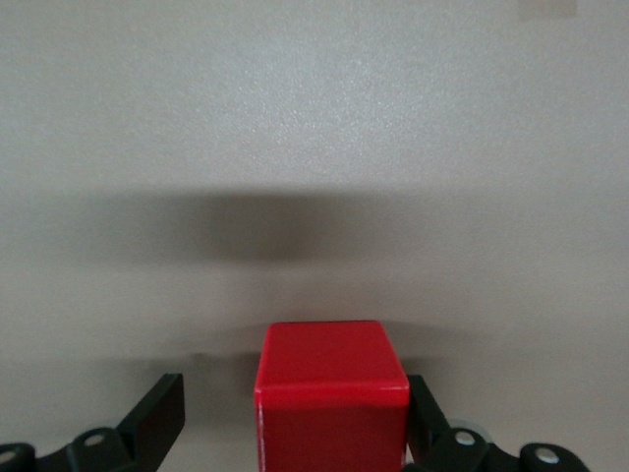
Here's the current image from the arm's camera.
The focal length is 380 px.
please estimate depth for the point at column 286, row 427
122 millimeters
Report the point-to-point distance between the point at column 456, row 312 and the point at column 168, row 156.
135 millimeters
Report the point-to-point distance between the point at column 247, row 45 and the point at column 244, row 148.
37 millimeters
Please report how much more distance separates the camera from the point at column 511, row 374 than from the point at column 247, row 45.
32 millimeters
